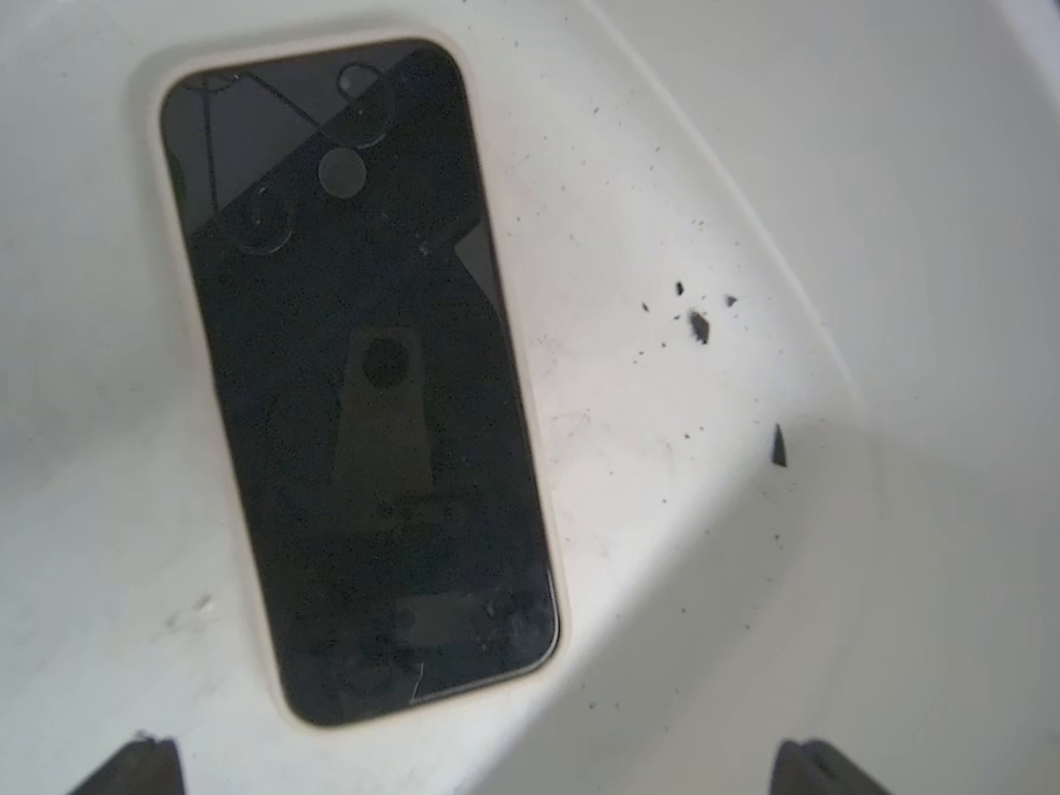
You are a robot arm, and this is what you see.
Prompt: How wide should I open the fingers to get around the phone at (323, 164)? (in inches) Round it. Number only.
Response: 3

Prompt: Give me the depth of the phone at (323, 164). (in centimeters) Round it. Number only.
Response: 15

